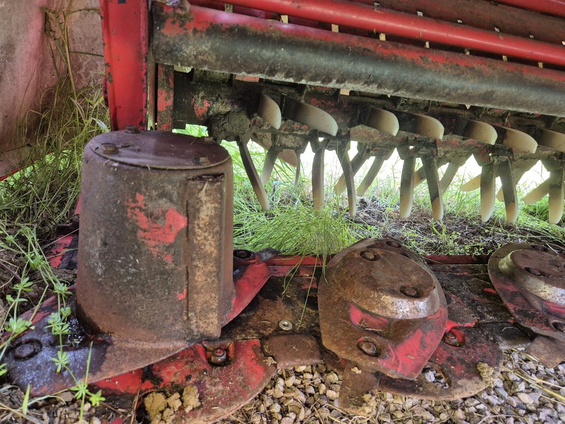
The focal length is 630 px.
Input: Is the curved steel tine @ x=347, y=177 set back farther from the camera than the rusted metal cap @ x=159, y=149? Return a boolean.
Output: true
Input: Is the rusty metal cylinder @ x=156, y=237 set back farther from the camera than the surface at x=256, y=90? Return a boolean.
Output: false
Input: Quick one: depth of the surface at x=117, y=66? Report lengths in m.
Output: 0.909 meters
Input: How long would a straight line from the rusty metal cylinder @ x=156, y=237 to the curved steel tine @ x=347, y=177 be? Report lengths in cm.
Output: 52.8 centimeters
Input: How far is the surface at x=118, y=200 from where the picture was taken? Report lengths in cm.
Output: 83.2 centimeters
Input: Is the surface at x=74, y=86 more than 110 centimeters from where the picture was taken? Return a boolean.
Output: true
